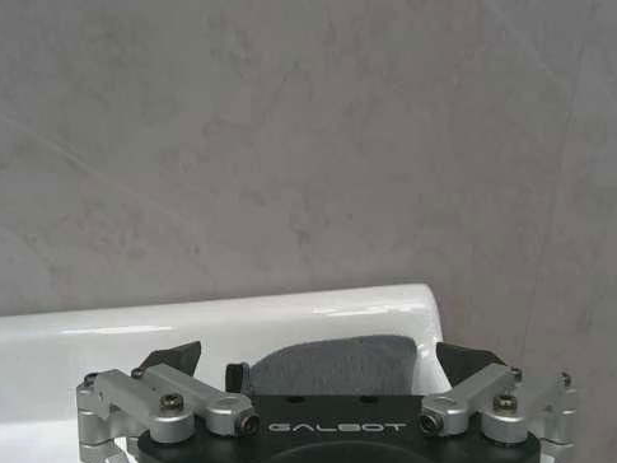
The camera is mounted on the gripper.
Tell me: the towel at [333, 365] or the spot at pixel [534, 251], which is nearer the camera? That's the towel at [333, 365].
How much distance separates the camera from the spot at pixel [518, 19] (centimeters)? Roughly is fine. Roughly 26 cm.
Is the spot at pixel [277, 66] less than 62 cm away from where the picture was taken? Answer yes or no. yes
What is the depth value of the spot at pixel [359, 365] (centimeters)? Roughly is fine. Maybe 28 cm.
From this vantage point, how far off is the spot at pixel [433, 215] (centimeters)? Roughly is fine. 31 cm from the camera.
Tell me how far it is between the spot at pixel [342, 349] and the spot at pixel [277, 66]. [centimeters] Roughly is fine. Best guess: 16 cm.
